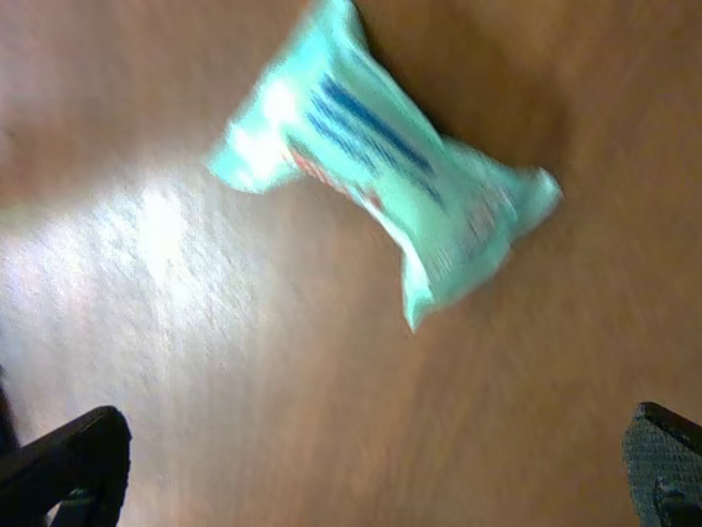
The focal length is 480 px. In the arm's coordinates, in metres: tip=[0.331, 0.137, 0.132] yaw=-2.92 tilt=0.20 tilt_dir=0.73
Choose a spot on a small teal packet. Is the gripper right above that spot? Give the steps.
Small teal packet: pixel (329, 125)
Where the gripper would land: (435, 227)
Gap right in the picture ~ -0.039 m
Gap up in the picture ~ 0.033 m
Picture right, in the arm's axes = (cos(yaw), sin(yaw)) = (cos(-2.92), sin(-2.92)) = (-0.976, -0.220)
Picture up, in the arm's axes = (-sin(yaw), cos(yaw)) = (0.220, -0.976)
Move = gap right * picture right + gap up * picture up = -0.039 * (-0.976, -0.220) + 0.033 * (0.220, -0.976) = (0.045, -0.024) m
Target = tip + move = (0.331, 0.137) + (0.045, -0.024) = (0.376, 0.113) m
Length of the move = sqrt(0.045**2 + (-0.024)**2) = 0.051 m
Lined up (within 0.02 m)? 0.051 >= 0.02, so no
